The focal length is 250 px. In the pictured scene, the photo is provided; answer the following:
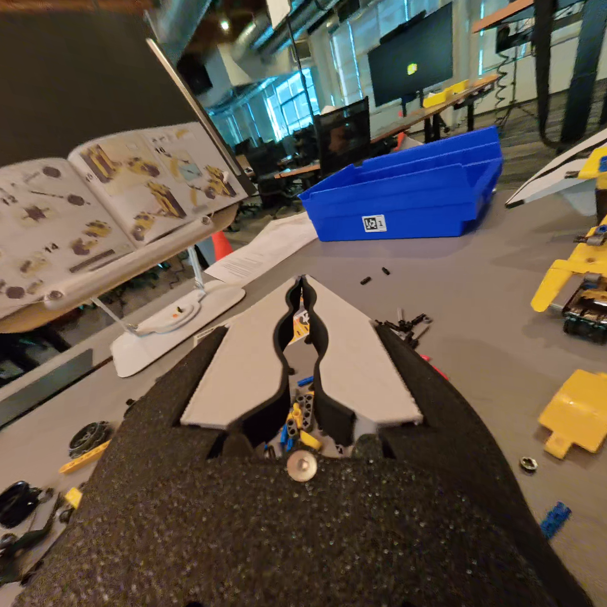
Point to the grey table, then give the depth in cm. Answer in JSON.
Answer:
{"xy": [460, 354], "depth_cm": 21.7}

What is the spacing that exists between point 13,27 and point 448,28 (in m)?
6.303

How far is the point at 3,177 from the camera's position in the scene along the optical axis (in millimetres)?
266

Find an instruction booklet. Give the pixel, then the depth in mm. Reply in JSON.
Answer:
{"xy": [98, 203], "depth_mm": 308}

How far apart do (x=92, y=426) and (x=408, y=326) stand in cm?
35.5

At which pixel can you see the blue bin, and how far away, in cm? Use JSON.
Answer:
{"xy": [404, 197], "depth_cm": 37.7}

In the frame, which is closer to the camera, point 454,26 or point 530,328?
point 530,328

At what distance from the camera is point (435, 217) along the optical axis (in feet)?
1.225

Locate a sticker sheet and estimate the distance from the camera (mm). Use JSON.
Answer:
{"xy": [300, 325], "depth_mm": 325}

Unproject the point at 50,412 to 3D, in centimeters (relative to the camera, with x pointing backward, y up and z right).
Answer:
(-35.2, -15.1, -35.0)

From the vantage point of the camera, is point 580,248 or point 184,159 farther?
point 184,159

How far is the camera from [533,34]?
0.993 m

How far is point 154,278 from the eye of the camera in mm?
3522

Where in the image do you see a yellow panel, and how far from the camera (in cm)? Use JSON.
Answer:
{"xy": [578, 410], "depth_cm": 14.6}

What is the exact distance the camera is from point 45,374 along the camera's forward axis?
45.8 centimetres

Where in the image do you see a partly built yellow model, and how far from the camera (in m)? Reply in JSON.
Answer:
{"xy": [588, 260], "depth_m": 0.195}

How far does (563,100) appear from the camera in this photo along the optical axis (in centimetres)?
400.5

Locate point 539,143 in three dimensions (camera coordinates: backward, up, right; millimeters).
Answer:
(-2843, 1784, 2635)

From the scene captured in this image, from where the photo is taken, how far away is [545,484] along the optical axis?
13.7 cm

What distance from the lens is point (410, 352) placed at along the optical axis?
8.5 cm

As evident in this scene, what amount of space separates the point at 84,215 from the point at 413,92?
6602mm

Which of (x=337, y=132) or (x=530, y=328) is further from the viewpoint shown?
(x=337, y=132)

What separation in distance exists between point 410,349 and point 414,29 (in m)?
6.747
